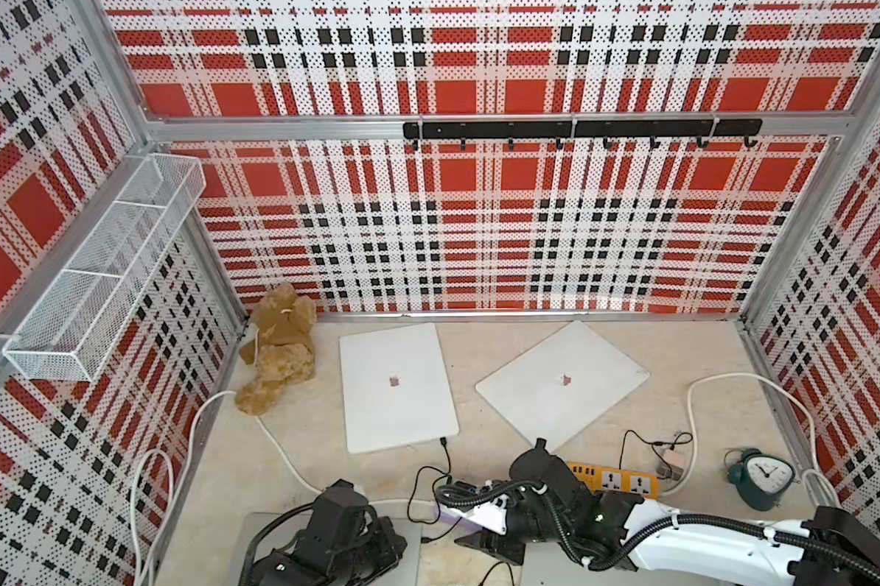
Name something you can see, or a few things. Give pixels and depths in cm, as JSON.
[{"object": "brown teddy bear", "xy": [281, 350], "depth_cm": 97.1}, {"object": "black hook rail", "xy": [561, 130], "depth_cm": 89.6}]
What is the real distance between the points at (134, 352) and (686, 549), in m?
0.897
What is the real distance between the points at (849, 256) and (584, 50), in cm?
58.3
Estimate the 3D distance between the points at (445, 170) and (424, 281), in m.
0.293
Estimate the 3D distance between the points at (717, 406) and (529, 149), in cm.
61.7
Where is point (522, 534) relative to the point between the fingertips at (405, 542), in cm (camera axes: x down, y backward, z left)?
-5.7, 14.0, -16.9
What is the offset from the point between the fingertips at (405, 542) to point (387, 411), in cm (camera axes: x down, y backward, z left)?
-18.9, -21.1, 6.3
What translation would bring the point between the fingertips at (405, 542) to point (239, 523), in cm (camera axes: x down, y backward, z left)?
-0.7, -8.0, 29.3
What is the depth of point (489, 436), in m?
1.030
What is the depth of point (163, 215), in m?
0.795
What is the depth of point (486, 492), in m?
0.765
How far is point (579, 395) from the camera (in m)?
1.084
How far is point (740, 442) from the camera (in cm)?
102.1
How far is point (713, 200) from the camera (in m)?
1.056
